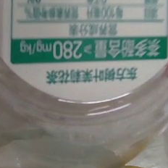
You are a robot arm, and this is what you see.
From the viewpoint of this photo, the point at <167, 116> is 12.7 cm away.
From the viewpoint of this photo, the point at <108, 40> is 5.1 cm away.
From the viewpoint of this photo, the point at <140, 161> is 12.5 cm away.
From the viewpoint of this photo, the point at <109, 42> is 5.1 cm away.
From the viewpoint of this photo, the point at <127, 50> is 5.2 cm away.
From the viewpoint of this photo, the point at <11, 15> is 4.5 cm away.
